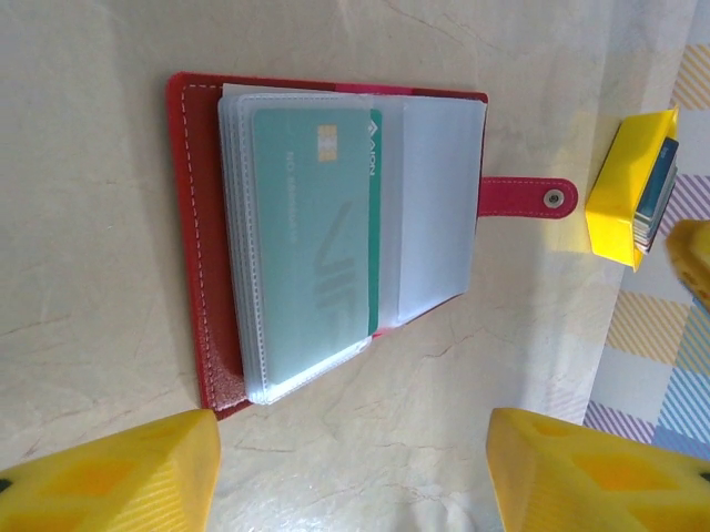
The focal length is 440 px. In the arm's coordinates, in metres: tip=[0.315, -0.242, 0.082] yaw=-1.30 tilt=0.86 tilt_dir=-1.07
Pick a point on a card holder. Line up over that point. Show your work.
Card holder: pixel (334, 233)
Where the gripper would land: (203, 348)
Error right in the picture ≈ 0.044 m
Error up in the picture ≈ 0.029 m
Picture right, in the arm's axes = (cos(yaw), sin(yaw)) = (cos(-1.30), sin(-1.30)) = (0.267, -0.964)
Picture up, in the arm's axes = (-sin(yaw), cos(yaw)) = (0.964, 0.267)
Move = error right × picture right + error up × picture up = 0.044 × (0.267, -0.964) + 0.029 × (0.964, 0.267) = (0.040, -0.035) m
Target = tip + move = (0.315, -0.242) + (0.040, -0.035) = (0.355, -0.277) m
Length of the move = √(0.040² + (-0.035)²) = 0.053 m
Already lined up (within 0.02 m)? 0.053 ≥ 0.02, so no
